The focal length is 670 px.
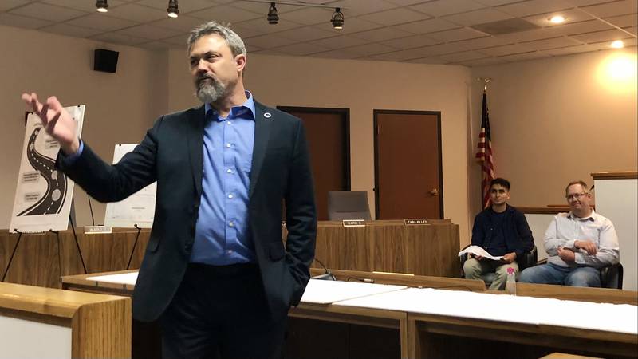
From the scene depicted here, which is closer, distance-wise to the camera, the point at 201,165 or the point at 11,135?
the point at 201,165

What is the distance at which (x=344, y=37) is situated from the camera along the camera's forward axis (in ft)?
22.9

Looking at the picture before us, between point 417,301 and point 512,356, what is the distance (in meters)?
0.47

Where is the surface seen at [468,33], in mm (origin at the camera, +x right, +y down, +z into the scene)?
(1544, -1511, 6879)

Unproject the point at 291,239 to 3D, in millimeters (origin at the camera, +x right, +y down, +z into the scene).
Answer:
(-70, 153, 1697)

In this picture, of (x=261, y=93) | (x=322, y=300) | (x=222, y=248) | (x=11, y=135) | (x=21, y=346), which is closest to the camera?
(x=21, y=346)

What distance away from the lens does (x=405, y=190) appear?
835cm

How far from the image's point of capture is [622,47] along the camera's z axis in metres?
7.68

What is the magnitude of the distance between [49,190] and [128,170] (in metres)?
2.17

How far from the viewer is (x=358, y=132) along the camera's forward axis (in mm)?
8180

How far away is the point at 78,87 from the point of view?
6.81m

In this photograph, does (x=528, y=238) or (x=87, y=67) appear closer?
(x=528, y=238)

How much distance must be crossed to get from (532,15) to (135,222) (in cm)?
424

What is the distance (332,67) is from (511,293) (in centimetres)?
589

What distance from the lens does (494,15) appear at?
6.20 meters

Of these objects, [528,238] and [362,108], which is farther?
[362,108]

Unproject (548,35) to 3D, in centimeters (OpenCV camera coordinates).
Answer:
(243, -152, 705)

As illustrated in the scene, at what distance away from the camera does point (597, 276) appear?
14.5 feet

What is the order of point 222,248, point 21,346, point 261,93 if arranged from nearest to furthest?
point 21,346 → point 222,248 → point 261,93

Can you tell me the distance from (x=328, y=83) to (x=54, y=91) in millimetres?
3098

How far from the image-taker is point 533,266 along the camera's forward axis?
5.13 metres

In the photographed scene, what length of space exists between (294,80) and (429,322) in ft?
20.4

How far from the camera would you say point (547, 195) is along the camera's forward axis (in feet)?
26.7
